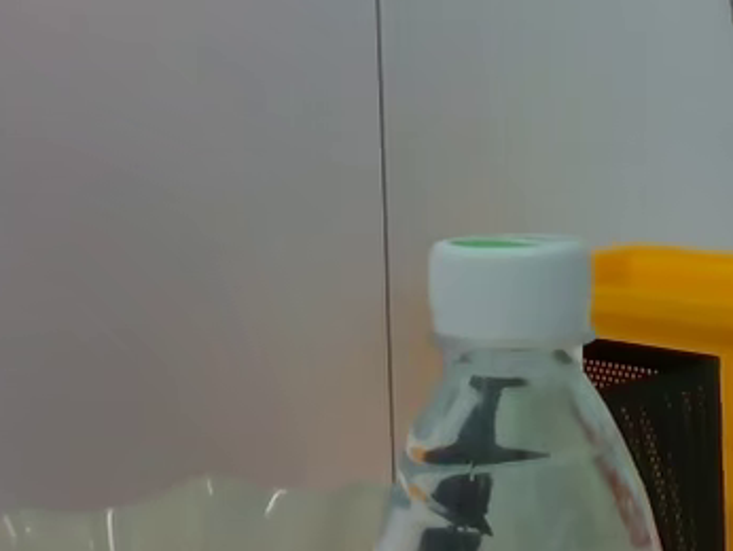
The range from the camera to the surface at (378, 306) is 26 in.
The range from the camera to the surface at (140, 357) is 22 in.
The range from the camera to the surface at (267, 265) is 24 in.
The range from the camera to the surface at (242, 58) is 23 in.
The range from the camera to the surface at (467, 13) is 27 in.
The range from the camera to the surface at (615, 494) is 9 in.
